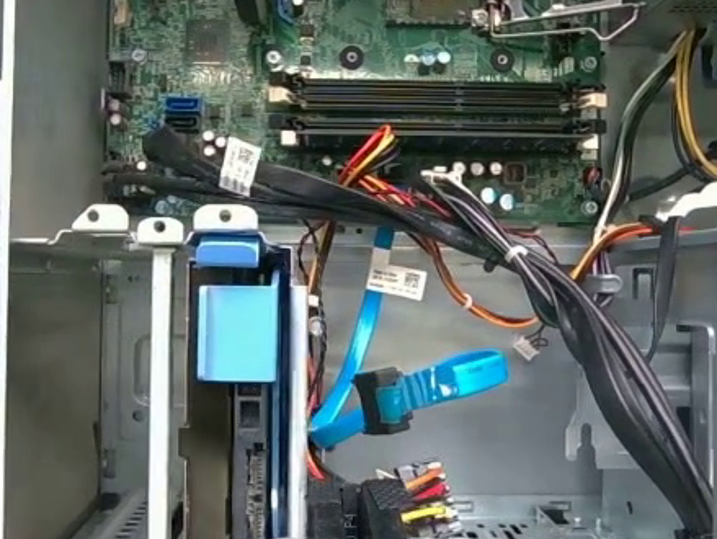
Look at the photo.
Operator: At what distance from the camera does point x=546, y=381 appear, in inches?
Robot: Approximately 13.5 inches.
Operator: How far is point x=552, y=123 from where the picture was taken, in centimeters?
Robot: Approximately 32.5 centimeters.
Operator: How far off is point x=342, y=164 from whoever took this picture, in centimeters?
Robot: Approximately 29.6 centimeters.
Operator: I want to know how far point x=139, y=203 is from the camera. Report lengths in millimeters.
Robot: Approximately 302 millimeters.
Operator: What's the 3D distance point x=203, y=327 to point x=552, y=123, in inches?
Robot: Approximately 8.8 inches.
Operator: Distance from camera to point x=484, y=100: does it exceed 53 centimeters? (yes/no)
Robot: No.
